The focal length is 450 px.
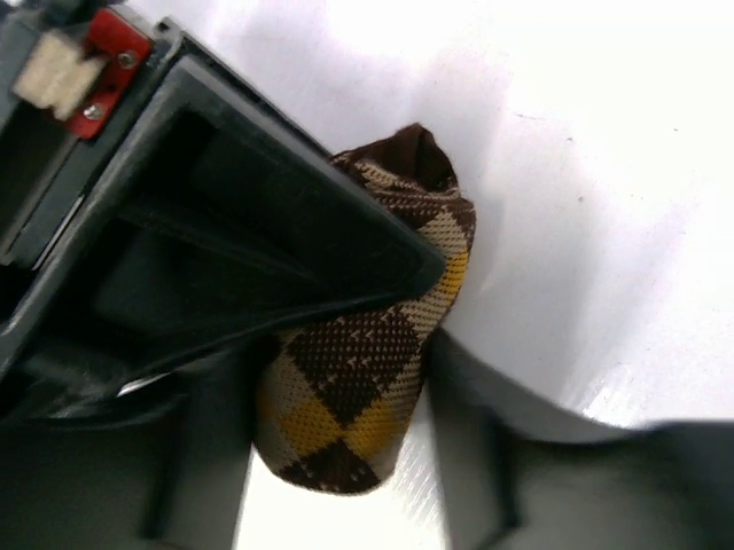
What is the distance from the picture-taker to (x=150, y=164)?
0.067m

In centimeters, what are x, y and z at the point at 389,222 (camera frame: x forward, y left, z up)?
(9.8, -0.5, 1.2)

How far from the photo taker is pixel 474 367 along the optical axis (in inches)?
4.05

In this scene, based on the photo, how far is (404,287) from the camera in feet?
0.359

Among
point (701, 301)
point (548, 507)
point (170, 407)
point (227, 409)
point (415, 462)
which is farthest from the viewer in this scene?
point (415, 462)

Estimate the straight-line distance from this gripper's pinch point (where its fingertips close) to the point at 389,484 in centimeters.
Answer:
5.8

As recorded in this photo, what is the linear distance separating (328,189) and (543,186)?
0.084 meters

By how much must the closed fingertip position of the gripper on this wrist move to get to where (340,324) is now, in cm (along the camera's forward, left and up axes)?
(-4.0, 0.0, 0.6)

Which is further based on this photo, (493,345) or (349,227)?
(493,345)

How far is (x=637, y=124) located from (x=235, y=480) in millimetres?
148

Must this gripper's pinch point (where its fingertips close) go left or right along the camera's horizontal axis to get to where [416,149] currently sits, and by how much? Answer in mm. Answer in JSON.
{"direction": "right", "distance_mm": 20}

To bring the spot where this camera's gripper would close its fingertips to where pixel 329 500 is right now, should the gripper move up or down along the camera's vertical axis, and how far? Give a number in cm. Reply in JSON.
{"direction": "down", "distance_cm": 6.5}

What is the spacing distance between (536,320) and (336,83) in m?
0.107

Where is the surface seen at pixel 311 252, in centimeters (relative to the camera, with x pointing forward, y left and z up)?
(9.5, 1.1, 0.5)

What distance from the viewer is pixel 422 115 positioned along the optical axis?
0.151m

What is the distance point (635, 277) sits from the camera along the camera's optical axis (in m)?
0.132

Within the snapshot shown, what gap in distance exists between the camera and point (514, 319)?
143mm

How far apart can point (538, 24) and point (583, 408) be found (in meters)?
0.120

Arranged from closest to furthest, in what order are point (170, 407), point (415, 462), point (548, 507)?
1. point (548, 507)
2. point (170, 407)
3. point (415, 462)

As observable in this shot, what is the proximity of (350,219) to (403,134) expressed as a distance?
45mm

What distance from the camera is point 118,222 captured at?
7.6 cm

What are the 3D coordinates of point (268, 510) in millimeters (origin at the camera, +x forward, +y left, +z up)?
(176, 38, -92)

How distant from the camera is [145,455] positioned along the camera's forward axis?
66mm

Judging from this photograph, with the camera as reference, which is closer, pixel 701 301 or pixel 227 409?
pixel 227 409

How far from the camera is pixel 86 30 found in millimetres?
63

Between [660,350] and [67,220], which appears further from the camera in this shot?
[660,350]

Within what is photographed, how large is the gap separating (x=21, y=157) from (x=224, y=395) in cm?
6.0
